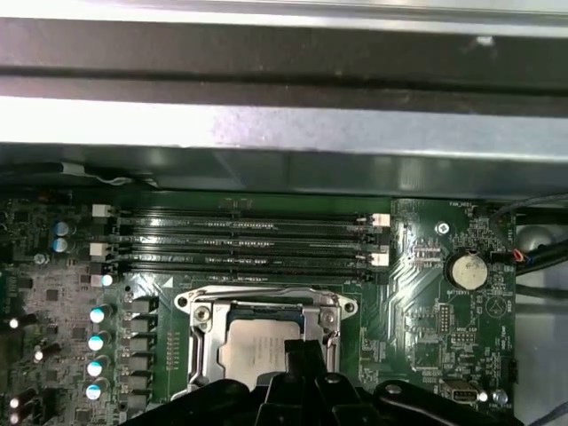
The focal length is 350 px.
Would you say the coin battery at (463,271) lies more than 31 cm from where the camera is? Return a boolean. False
